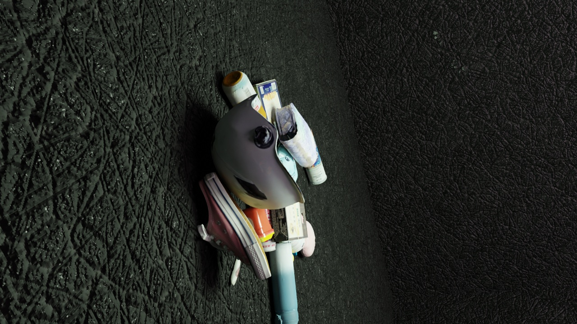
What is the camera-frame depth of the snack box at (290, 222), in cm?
107.3
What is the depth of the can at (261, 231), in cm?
104.2
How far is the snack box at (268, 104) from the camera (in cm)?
123.2
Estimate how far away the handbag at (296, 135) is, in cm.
124.1
